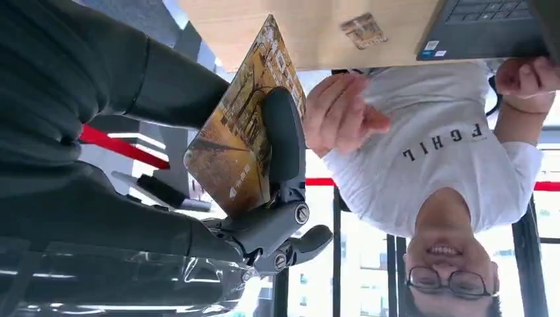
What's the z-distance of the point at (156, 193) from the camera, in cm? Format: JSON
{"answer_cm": 106.9}
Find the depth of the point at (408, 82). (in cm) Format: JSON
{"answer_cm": 73.9}
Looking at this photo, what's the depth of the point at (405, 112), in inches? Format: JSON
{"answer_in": 28.6}
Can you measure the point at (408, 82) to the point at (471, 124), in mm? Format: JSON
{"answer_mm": 183}
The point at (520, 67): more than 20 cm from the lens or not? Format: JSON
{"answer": true}
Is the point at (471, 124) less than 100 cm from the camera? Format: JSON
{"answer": true}
